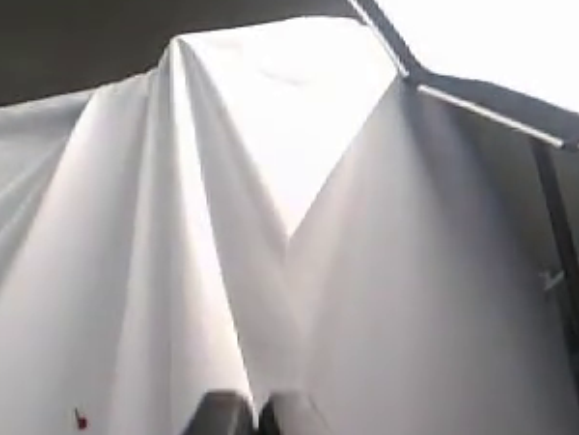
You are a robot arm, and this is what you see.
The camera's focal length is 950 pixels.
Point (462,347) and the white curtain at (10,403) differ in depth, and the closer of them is the white curtain at (10,403).
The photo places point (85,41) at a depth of 2491 millimeters.
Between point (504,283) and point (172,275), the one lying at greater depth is point (504,283).
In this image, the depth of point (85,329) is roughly 774 millimeters.
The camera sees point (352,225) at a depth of 800 millimeters.
